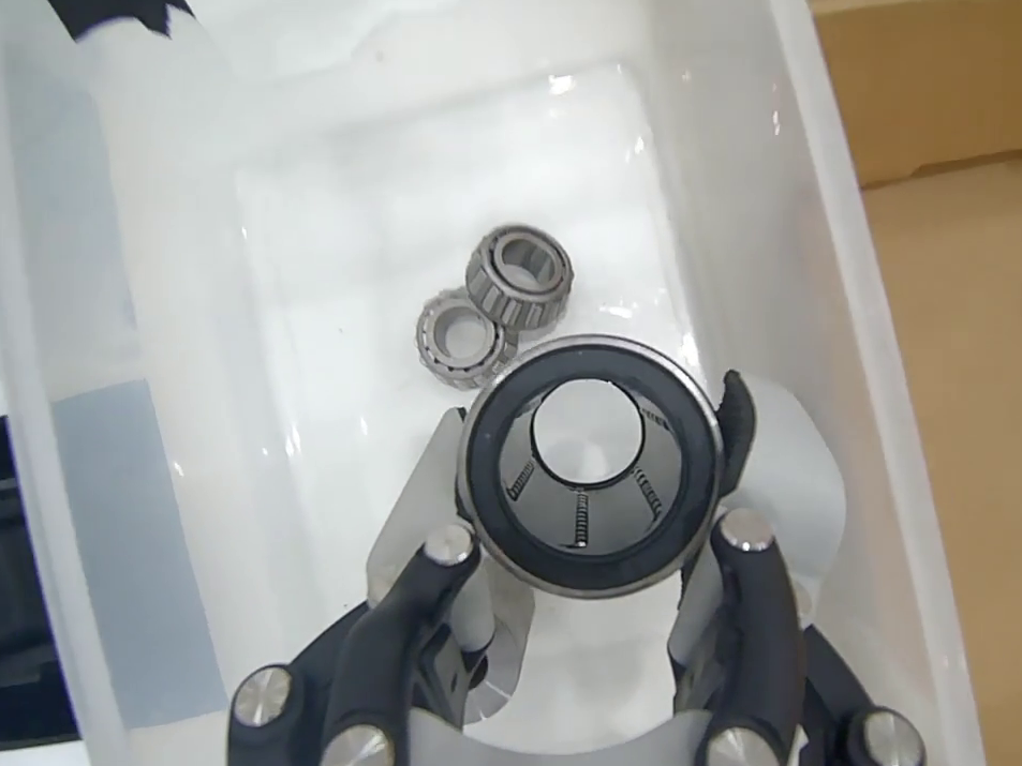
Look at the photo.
Going by the picture, should the glossy translucent plastic bin located at [221, 221] be shifted left or right to make it more off-centre?
Left

Would a gripper entering from the right border of the photo reach the glossy translucent plastic bin located at [221, 221] sooner than one entering from the left border?
No

